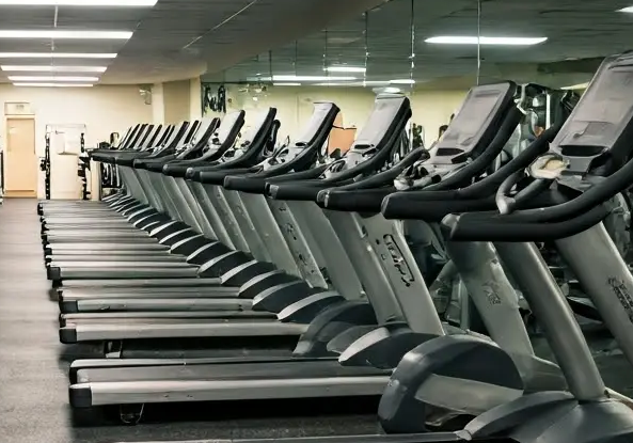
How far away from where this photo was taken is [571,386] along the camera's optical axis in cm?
351

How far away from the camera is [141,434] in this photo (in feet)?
13.8

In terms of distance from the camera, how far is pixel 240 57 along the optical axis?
14307mm

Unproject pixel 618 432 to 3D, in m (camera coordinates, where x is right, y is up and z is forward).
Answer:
(0.89, -0.63, 3.36)

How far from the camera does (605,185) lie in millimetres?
2826

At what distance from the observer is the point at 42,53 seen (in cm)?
1474

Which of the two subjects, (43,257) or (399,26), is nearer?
(399,26)

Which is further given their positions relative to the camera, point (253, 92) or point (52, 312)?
point (253, 92)

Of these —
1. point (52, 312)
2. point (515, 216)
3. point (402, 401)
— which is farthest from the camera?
point (52, 312)

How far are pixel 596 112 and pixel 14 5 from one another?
26.1 ft

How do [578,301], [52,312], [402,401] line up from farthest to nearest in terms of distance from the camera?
[52,312] → [578,301] → [402,401]

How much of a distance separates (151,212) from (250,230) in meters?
5.41

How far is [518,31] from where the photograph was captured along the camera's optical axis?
572 cm

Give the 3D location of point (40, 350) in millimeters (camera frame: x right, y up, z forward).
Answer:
(-1539, -720, 5999)

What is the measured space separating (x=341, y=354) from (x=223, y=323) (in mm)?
1062

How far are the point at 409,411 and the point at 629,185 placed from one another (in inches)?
53.0

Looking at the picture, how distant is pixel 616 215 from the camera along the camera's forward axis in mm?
4629

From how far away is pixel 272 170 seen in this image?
540 cm

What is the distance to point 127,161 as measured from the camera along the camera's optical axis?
10.4 meters

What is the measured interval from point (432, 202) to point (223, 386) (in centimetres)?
148

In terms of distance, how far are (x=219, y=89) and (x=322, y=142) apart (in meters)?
9.90

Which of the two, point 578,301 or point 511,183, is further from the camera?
point 578,301

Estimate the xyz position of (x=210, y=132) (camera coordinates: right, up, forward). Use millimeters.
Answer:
(-782, 654, 8115)
